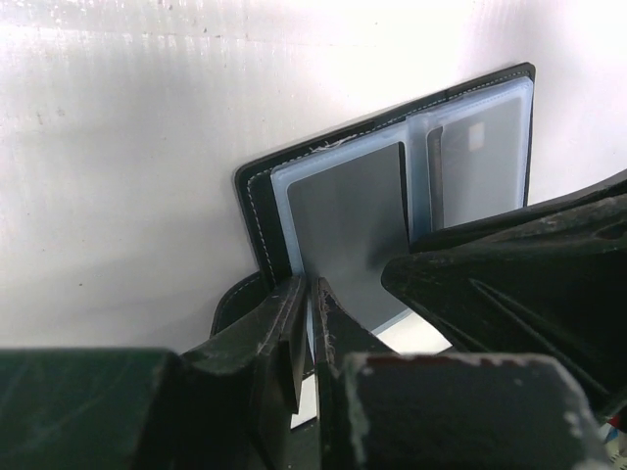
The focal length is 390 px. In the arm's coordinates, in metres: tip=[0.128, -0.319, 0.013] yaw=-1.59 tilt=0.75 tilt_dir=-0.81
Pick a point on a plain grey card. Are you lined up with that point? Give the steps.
Plain grey card: at (347, 206)
Spot straight below the gripper: (298, 274)
Gap right in the picture ≈ 0.018 m
Gap up in the picture ≈ 0.026 m
Picture right, in the arm's axes = (cos(yaw), sin(yaw)) = (cos(-1.59), sin(-1.59)) = (-0.019, -1.000)
Picture up, in the arm's axes = (-sin(yaw), cos(yaw)) = (1.000, -0.019)
Move = gap right * picture right + gap up * picture up = 0.018 * (-0.019, -1.000) + 0.026 * (1.000, -0.019) = (0.026, -0.018) m
Goal = tip + move = (0.128, -0.319) + (0.026, -0.018) = (0.154, -0.337) m
Distance to move = sqrt(0.026^2 + (-0.018)^2) = 0.032 m
Lined up (within 0.02 m)? 0.032 >= 0.02, so no
